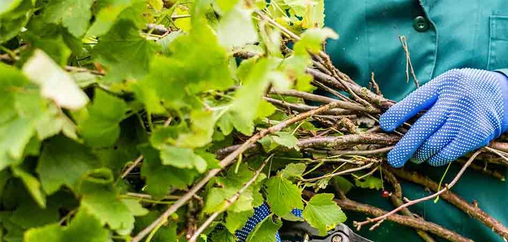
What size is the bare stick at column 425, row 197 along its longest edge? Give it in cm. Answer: 20.0 centimetres
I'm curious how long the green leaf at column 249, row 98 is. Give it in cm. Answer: 7.6 centimetres
